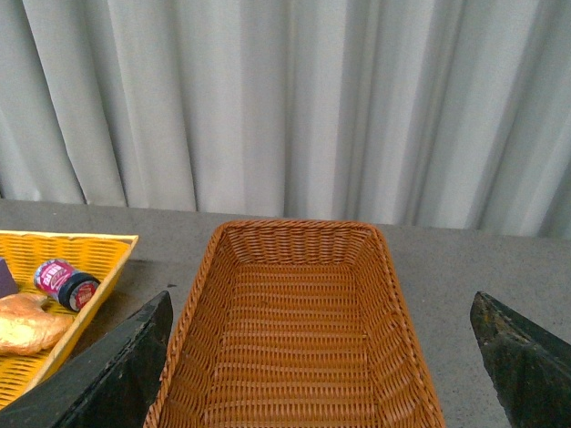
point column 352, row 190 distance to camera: 27 inches
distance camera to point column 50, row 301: 18 inches
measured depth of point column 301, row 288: 20 inches
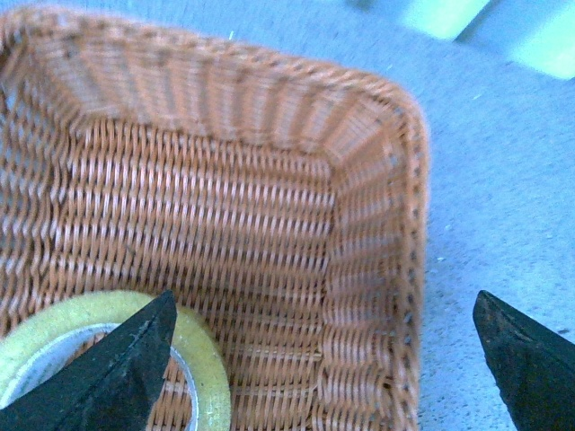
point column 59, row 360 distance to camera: 6 inches
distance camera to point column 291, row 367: 9 inches
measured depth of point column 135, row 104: 9 inches
